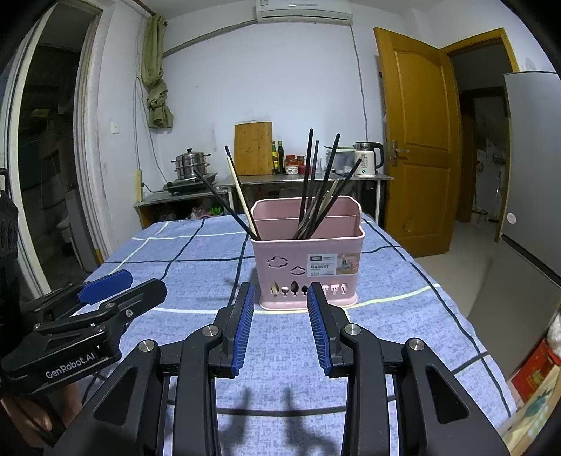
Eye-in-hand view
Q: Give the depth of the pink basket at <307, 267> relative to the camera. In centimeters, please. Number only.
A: 28
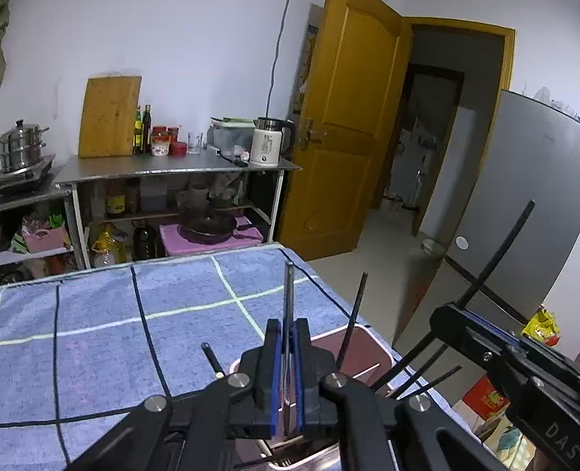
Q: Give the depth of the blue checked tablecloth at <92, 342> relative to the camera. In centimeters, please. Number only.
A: 30
